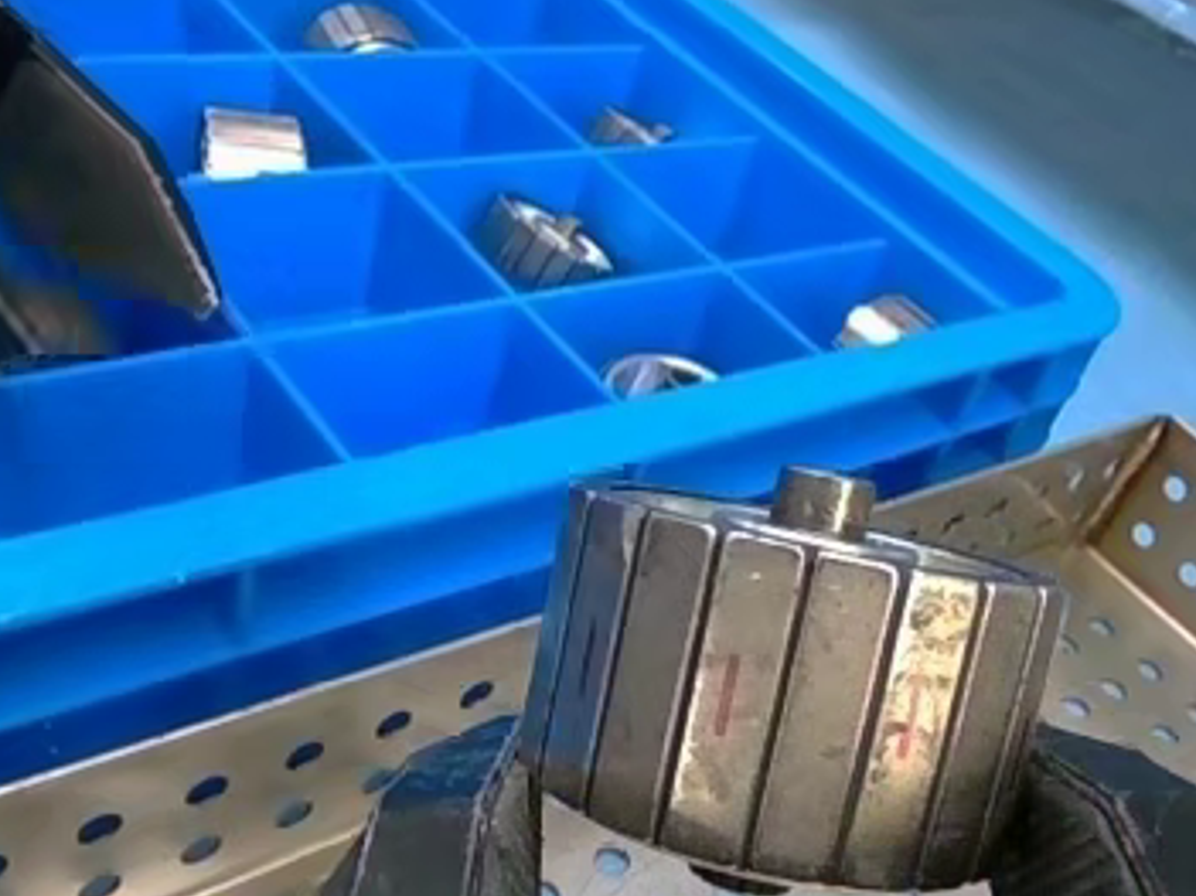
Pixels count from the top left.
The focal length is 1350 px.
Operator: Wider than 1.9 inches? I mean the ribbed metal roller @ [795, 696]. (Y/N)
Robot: N.
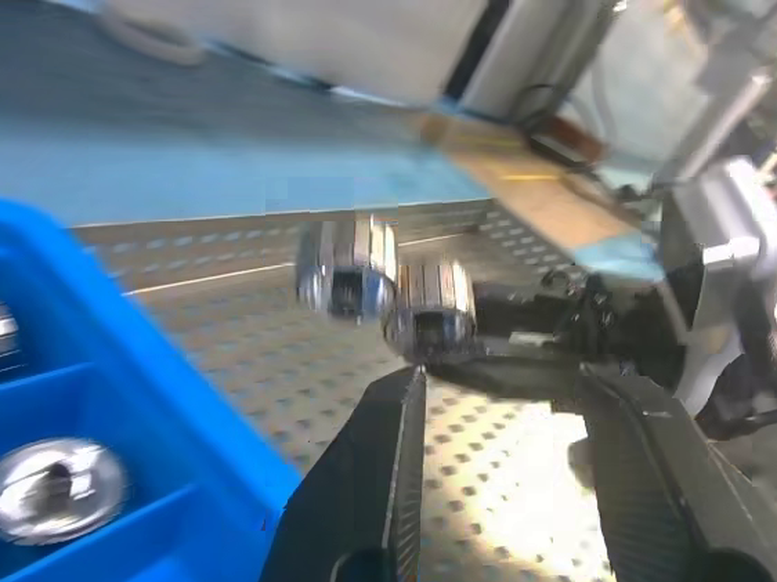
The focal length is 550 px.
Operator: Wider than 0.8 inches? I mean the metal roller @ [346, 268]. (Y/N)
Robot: Y.
